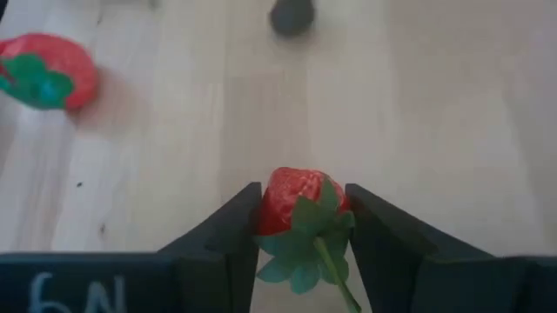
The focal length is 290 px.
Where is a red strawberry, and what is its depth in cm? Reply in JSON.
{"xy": [300, 202], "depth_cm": 8.4}
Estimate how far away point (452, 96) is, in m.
0.138
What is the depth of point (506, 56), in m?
0.140
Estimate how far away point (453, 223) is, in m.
0.122
